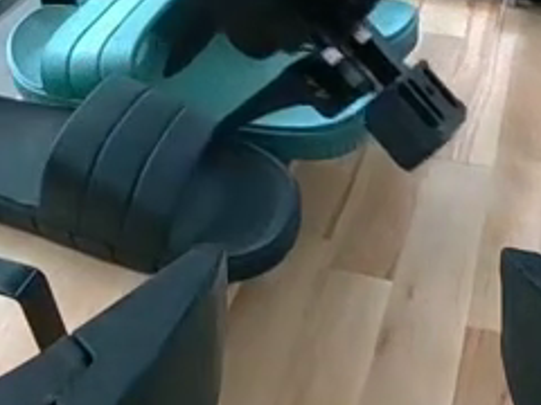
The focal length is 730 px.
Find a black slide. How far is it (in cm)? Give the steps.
Position in the image: (113, 174)
Edges: (73, 246), (131, 80)
Size in the image = sqrt((131 - 73)**2 + (246 - 80)**2) = 176 px
Actual size ~ 9.5 cm
Distance = focal length * actual size / size in the image = 730 * 9.5 / 176 = 39.4 cm
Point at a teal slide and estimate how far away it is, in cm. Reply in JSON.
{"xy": [100, 39], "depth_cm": 45.7}
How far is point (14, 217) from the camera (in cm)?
39.9
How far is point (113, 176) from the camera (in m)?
0.36
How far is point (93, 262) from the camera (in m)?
0.40
